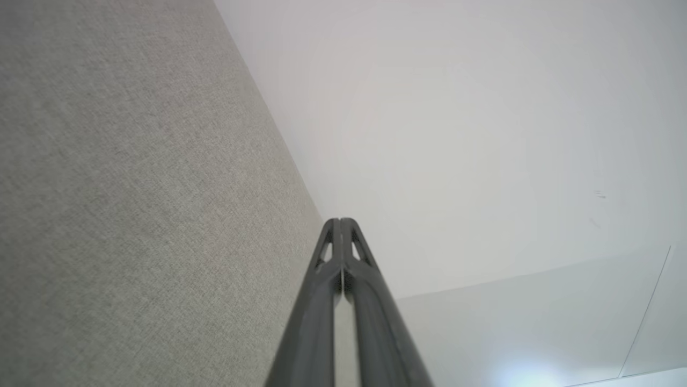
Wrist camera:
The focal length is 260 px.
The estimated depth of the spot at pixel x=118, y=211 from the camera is 151 millimetres.
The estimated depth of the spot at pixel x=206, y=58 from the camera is 273 millimetres.
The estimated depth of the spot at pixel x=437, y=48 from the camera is 470 millimetres.
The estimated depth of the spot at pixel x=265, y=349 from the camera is 231 millimetres.
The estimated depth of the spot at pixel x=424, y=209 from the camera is 661 millimetres.
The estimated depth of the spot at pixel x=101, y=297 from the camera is 133 millimetres.
